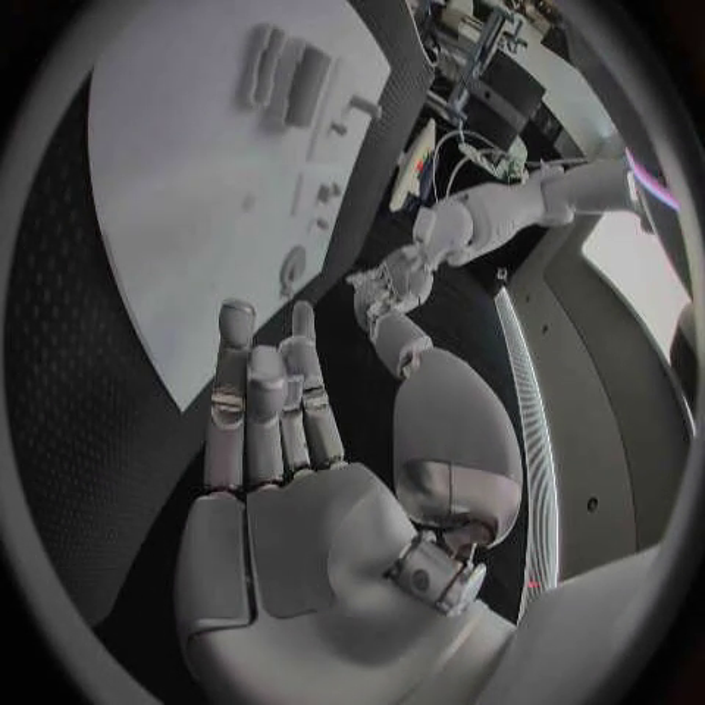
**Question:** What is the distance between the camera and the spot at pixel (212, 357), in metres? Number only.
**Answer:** 0.226

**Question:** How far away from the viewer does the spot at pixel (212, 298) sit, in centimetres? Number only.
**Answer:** 18.1

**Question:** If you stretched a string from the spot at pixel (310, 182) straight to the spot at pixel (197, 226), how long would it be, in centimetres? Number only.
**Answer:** 16.6

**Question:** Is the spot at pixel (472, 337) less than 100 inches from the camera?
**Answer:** yes

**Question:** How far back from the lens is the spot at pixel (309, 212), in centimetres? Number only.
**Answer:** 27.2

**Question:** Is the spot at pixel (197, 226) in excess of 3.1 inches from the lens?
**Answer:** yes

